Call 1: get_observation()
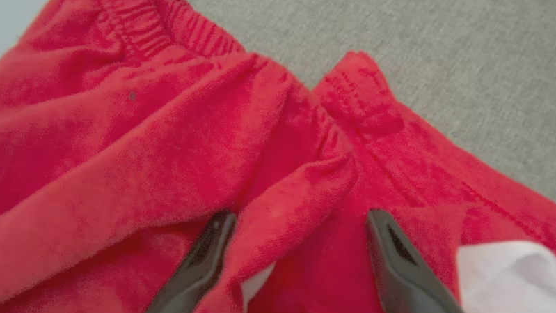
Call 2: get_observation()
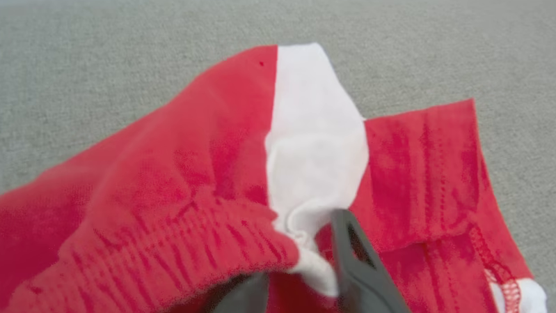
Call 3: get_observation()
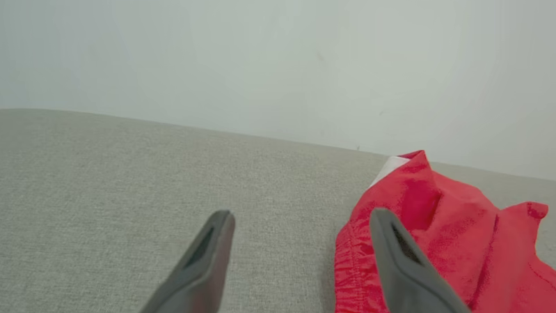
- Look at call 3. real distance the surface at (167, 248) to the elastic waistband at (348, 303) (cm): 12.9
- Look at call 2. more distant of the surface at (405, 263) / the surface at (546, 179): surface at (546, 179)
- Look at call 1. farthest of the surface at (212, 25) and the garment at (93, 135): surface at (212, 25)
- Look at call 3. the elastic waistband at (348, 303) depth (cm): 19.9
